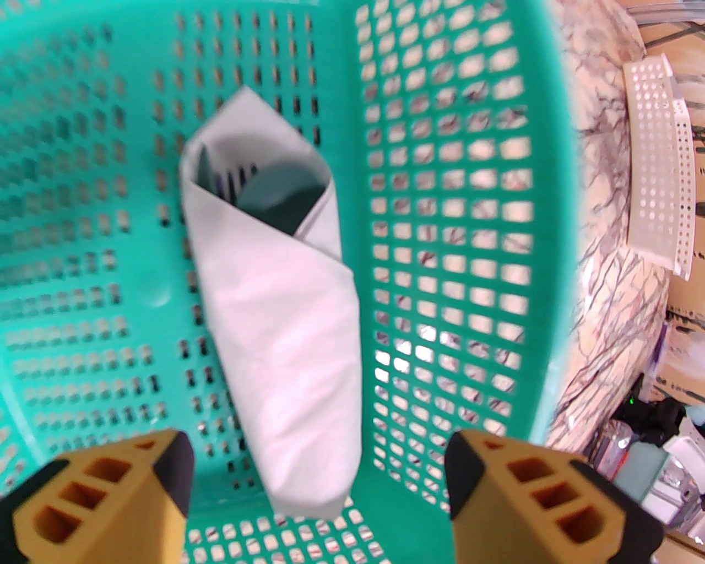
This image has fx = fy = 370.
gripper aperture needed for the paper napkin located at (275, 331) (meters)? 0.063 meters
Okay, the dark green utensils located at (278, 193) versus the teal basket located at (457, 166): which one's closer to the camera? the teal basket
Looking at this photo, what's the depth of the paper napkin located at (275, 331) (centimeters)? 14.6 centimeters
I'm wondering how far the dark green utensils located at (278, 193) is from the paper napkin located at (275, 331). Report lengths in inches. 2.2 inches
